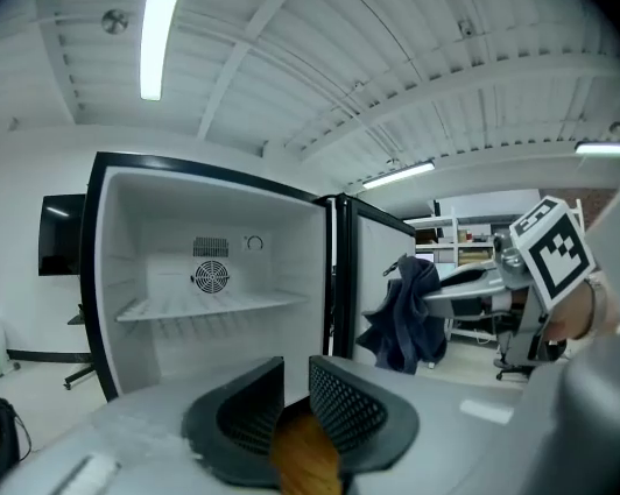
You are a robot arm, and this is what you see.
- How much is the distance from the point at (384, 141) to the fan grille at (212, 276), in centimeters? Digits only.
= 286.5
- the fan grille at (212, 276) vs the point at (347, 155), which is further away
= point at (347, 155)
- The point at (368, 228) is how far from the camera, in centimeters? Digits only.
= 39.1
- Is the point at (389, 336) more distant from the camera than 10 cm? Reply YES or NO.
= YES
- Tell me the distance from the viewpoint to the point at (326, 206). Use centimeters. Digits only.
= 38.2
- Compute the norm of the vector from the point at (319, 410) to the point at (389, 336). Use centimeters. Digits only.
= 13.9
